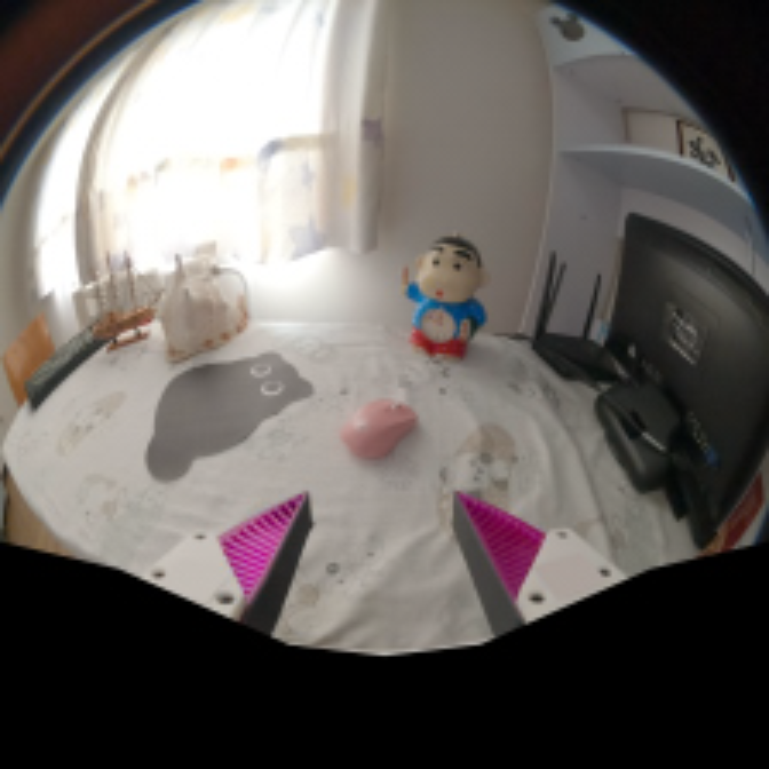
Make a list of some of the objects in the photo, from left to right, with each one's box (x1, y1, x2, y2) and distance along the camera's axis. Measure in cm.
gray mouse pad: [148, 354, 312, 481]; 39.0 cm
white drawstring bag: [158, 257, 247, 364]; 47.2 cm
pink computer mouse: [340, 398, 415, 460]; 36.0 cm
cartoon boy figurine: [402, 237, 487, 360]; 50.9 cm

